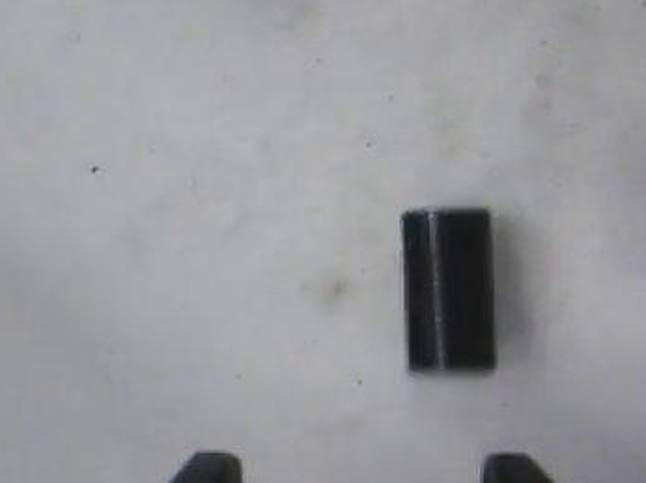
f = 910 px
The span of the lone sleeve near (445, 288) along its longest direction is 3.2 centimetres.
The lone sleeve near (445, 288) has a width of 1.8 centimetres.
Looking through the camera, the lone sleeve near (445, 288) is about 18.2 centimetres away.
